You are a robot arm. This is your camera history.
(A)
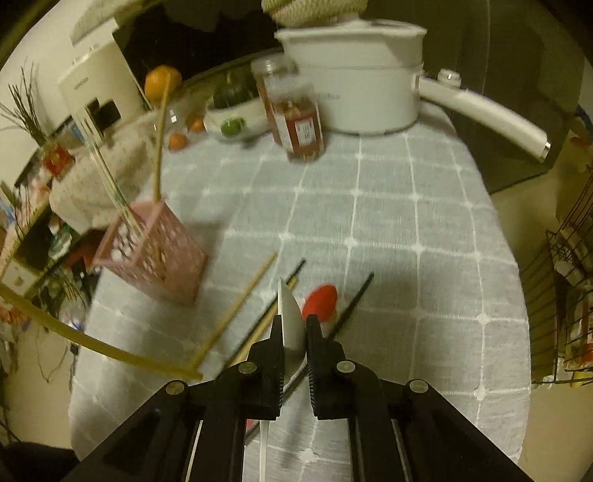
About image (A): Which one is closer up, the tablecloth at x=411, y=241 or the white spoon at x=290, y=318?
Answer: white spoon
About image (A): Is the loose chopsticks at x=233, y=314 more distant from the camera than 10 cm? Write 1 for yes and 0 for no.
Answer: 1
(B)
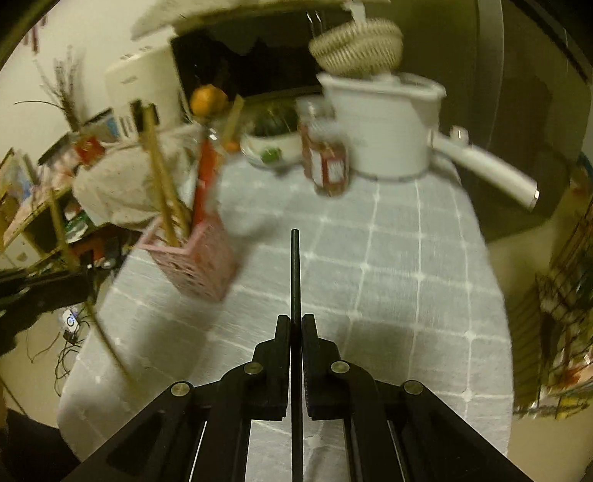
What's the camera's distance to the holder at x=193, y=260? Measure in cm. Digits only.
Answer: 21.7
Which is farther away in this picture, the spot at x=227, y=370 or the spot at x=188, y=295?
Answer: spot at x=188, y=295
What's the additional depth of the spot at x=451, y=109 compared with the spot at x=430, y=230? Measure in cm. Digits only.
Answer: 10.8
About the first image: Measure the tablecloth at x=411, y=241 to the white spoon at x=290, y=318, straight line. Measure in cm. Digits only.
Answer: 17.2
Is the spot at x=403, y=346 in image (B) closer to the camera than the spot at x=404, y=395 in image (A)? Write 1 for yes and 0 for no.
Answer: 0
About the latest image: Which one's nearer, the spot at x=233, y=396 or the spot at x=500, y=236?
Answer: spot at x=233, y=396
